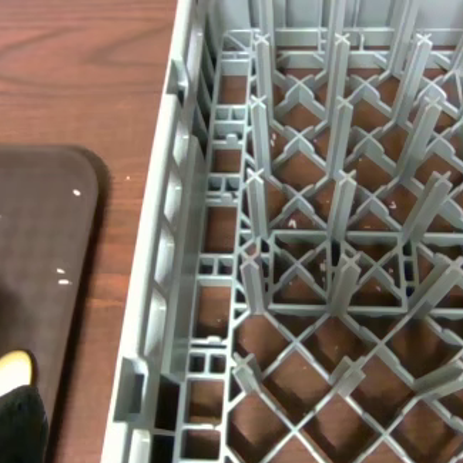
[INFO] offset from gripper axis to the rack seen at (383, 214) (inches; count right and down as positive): 3.3, 1.6
